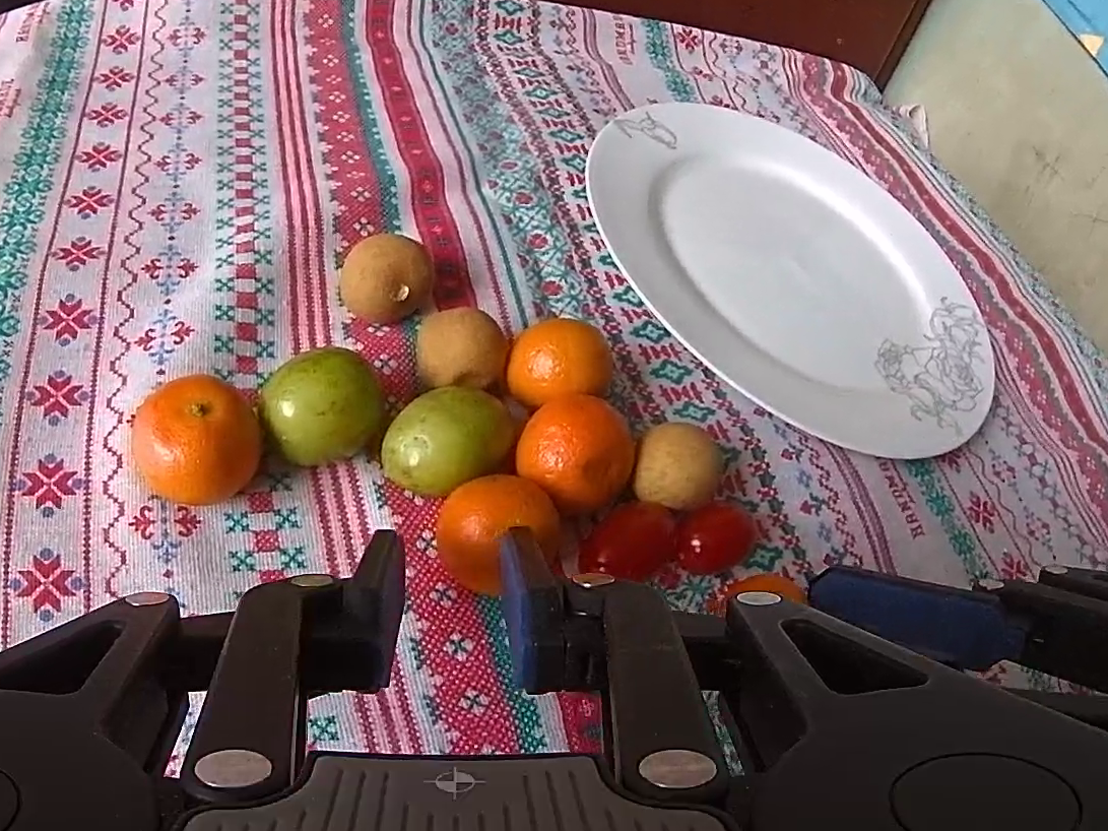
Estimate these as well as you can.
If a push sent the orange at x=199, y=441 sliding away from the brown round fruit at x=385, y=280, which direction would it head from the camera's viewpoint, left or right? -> left
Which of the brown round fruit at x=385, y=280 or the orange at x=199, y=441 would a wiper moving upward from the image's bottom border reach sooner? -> the orange
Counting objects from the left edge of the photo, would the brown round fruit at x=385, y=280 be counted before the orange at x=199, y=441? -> no
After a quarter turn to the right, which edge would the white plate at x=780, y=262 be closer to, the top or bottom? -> bottom
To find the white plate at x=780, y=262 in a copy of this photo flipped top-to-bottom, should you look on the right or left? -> right
